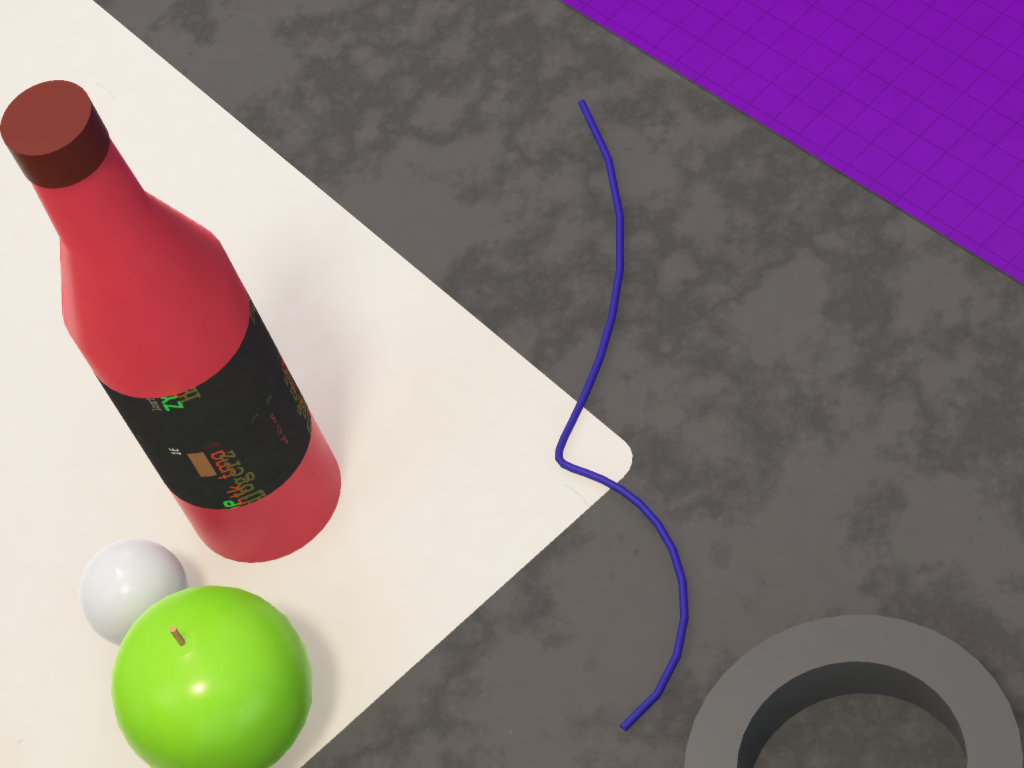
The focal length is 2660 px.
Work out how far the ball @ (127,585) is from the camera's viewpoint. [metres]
0.963
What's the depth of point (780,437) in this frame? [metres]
0.981
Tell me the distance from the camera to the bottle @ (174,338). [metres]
0.888
